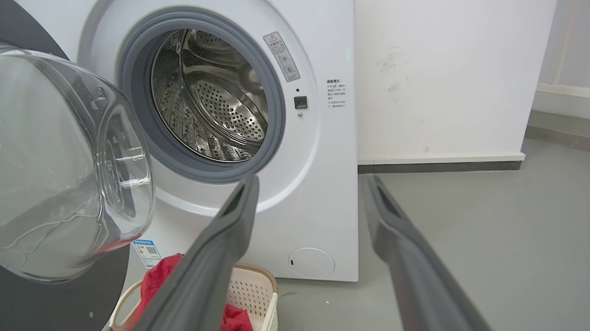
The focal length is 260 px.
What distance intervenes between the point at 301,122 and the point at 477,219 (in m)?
0.708

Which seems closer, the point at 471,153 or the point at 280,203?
the point at 280,203

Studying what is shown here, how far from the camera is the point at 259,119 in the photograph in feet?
2.953

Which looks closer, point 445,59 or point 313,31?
point 313,31

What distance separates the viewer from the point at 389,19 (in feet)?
2.865

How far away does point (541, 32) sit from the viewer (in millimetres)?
791

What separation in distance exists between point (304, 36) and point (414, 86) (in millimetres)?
702

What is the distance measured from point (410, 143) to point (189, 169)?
0.848m

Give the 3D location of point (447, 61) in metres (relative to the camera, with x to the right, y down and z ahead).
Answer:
(0.536, -0.368, 0.892)

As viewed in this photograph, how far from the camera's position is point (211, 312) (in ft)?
0.220

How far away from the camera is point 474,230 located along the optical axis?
773 millimetres

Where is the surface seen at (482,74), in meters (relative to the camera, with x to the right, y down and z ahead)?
(0.662, -0.322, 0.885)

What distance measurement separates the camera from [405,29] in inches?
34.50

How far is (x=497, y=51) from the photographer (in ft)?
2.768

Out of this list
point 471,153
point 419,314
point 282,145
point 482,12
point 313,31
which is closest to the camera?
point 419,314

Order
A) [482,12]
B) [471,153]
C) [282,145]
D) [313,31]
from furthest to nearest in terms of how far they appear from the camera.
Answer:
[471,153]
[482,12]
[282,145]
[313,31]

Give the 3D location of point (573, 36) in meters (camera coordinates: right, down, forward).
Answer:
(1.247, -0.583, 1.063)

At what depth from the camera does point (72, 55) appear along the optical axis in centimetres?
49.2

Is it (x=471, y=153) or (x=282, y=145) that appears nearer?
(x=282, y=145)

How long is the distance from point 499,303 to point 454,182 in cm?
52.9

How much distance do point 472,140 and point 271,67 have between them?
918 mm

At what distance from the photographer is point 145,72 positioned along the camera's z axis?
0.553 meters

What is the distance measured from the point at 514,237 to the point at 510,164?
428mm
